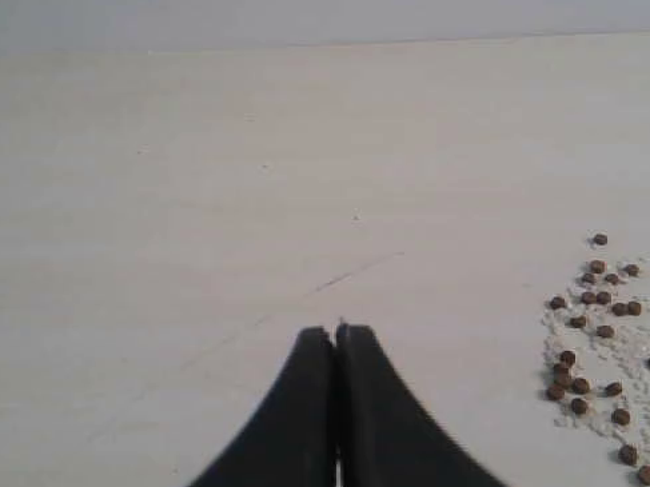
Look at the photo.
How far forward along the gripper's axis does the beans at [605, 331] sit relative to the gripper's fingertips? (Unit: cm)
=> Around 19.8 centimeters forward.
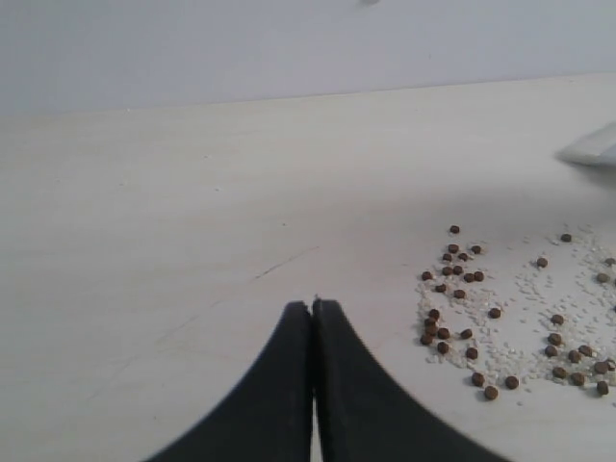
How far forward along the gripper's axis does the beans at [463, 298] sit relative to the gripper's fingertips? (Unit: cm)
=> Around 20.5 centimeters forward.
